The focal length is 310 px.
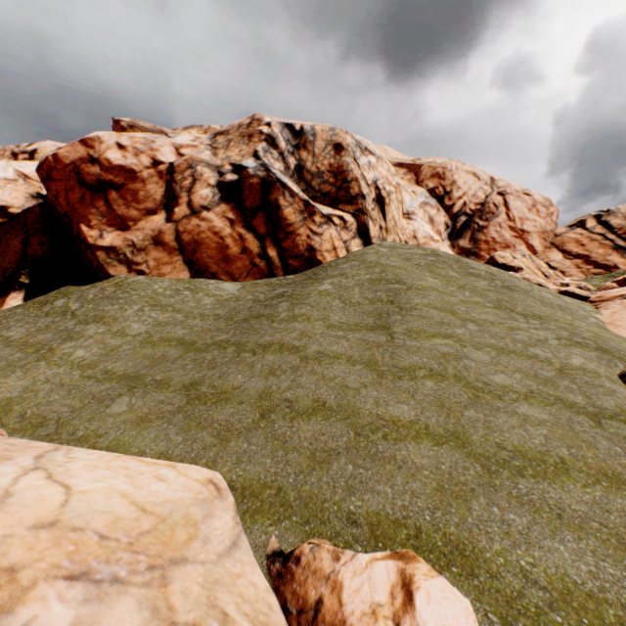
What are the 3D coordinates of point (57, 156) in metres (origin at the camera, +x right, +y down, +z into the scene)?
(-18.55, -11.39, 22.70)

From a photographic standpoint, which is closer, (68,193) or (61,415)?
(61,415)

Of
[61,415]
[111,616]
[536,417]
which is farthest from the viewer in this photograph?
[61,415]

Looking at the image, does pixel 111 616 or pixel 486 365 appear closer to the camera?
pixel 111 616

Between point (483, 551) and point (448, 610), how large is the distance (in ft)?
4.39

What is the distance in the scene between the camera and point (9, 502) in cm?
474

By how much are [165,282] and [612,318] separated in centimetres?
3077

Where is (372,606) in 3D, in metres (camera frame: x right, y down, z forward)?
(0.85, 4.23, 4.50)

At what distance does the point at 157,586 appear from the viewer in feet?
14.9

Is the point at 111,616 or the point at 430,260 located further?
the point at 430,260

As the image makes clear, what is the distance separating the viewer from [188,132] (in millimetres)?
44500

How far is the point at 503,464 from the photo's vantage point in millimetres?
7316

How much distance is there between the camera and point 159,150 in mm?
24828

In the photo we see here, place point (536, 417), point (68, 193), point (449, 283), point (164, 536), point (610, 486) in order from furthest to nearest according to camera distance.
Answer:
point (68, 193)
point (449, 283)
point (536, 417)
point (610, 486)
point (164, 536)

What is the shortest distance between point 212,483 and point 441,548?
4927mm

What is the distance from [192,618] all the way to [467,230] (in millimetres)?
53971

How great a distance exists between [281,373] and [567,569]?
866 cm

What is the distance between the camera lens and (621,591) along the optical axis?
4957 millimetres

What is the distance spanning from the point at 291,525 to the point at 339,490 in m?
1.24

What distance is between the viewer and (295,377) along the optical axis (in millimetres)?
11289

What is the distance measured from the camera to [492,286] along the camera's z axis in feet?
71.6

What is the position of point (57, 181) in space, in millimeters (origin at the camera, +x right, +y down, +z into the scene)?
(-19012, -9779, 23266)

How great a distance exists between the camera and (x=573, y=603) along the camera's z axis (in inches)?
190
